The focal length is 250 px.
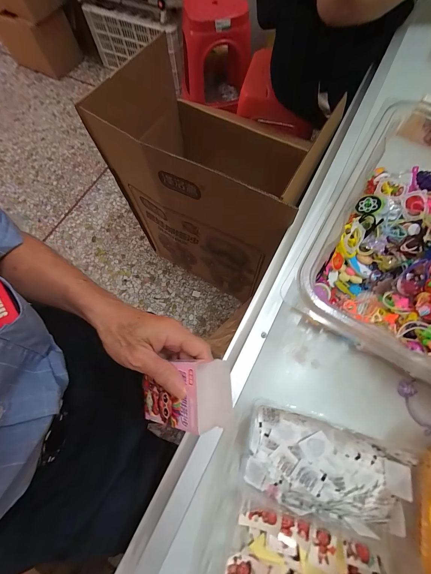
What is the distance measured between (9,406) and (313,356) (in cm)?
36.3

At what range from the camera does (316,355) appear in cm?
35.3

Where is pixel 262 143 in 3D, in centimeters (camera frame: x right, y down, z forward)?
(14.7, -45.4, 77.5)

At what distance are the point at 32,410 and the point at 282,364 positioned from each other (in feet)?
1.006

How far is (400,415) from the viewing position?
318 millimetres

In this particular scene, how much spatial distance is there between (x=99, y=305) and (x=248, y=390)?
0.227 metres

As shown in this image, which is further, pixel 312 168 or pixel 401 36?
pixel 401 36

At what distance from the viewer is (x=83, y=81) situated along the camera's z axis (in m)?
1.568

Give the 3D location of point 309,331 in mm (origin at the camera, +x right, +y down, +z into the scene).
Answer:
(140, 65, 363)

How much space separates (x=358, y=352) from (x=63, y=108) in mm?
2010

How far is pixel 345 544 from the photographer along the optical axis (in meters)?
0.268

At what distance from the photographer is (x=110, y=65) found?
1500 mm

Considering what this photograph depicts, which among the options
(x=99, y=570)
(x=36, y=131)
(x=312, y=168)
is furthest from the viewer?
(x=36, y=131)

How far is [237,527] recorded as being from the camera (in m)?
0.284

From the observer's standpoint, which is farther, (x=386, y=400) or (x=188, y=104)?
(x=188, y=104)

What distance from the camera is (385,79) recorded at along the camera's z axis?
0.552 metres

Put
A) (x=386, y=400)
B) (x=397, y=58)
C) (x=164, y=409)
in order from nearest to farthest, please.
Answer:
(x=164, y=409) < (x=386, y=400) < (x=397, y=58)

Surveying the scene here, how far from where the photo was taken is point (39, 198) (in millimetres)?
1300

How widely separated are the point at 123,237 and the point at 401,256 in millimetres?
1131

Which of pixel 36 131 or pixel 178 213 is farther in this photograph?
pixel 36 131

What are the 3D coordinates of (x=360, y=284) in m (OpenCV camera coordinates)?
(0.217, -0.004, 0.367)

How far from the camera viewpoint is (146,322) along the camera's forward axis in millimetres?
273

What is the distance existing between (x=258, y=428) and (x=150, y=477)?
0.214 meters
